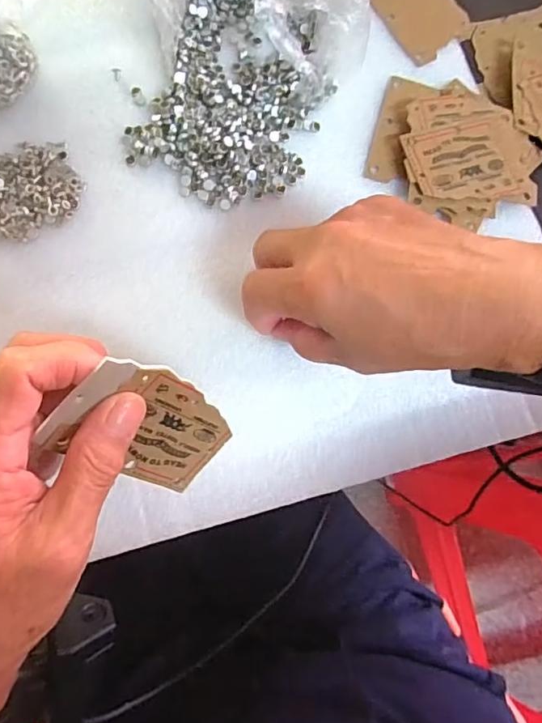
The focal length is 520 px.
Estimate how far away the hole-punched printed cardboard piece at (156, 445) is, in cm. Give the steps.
Edges: (59, 403), (224, 445)
Physical size ≈ 7.6 cm
Apparent size = √((224 - 59)² + (445 - 403)²) = 170 px
Distance from the camera = focal length · physical size / apparent size = 520 · 7.6 / 170 = 23.2 cm
